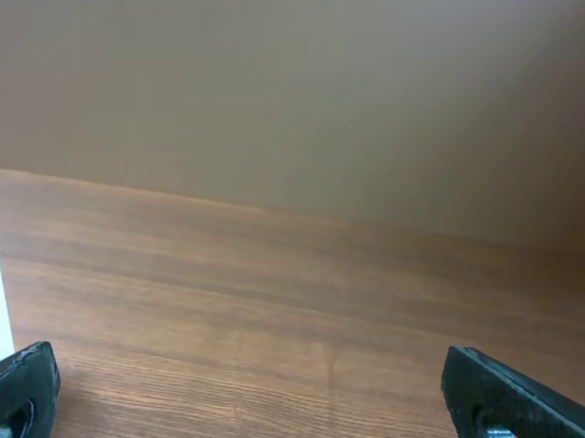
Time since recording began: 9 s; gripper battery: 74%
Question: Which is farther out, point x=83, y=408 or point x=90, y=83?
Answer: point x=90, y=83

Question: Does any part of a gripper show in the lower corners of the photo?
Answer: Yes, dark gripper fingers show in both lower corners.

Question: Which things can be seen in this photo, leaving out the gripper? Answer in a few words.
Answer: Wooden surface, plain wall, pale strip at left

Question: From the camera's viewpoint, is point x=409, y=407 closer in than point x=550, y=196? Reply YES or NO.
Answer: YES

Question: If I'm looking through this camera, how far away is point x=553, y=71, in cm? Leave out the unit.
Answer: 55.3

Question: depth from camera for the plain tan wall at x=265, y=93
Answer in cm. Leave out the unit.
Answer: 55.4

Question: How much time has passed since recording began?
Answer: 9 seconds have passed since recording began.

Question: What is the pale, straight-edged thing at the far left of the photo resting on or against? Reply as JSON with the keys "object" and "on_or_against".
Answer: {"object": "pale straight-edged thing", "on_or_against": "brown wooden surface"}

